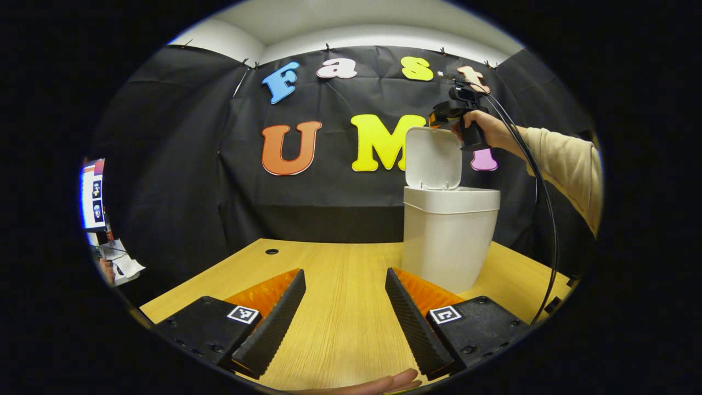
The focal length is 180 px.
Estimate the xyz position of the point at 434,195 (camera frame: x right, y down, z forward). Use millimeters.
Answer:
(142, -13, 269)

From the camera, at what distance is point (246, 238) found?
0.726 m

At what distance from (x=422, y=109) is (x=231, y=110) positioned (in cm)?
98.8

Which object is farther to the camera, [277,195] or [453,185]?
[277,195]

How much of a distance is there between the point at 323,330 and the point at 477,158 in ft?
2.908

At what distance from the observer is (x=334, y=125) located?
699 millimetres

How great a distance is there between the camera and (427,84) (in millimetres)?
639

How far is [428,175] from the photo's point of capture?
43.6 cm

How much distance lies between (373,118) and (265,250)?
765 mm

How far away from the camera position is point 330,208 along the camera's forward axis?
0.713m

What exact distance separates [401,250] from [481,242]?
0.380 m

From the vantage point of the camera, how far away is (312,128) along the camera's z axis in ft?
2.305

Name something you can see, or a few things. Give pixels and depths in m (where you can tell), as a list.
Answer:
- white desktop bin (449,236): 0.269 m
- lit screen (92,195)
- wooden table (340,323): 0.253 m
- black cable (554,238)

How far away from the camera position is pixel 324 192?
0.710 meters

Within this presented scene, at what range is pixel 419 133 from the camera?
41.3 cm

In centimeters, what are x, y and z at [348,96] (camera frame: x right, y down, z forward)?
(-0.6, -55.7, 68.2)

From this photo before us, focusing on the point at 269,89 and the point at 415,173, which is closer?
the point at 415,173
